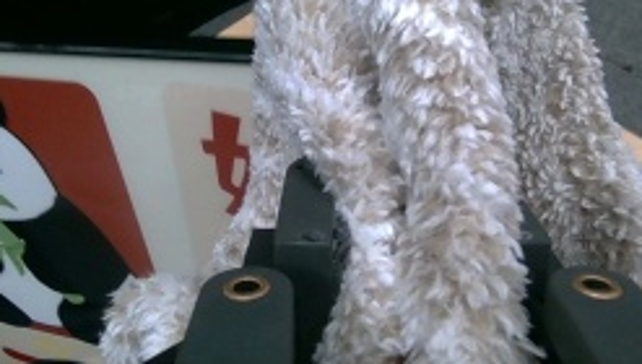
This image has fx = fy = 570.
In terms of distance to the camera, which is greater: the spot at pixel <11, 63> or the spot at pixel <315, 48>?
spot at pixel <11, 63>
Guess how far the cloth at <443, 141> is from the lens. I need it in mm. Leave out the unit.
76
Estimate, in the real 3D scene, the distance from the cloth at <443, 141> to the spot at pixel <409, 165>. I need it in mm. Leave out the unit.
6
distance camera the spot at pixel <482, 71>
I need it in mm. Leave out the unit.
78
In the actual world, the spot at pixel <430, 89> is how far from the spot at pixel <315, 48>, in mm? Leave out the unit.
23
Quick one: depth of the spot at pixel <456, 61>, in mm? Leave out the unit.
78
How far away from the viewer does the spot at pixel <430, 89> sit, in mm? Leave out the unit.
78
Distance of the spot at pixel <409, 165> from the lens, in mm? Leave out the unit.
80
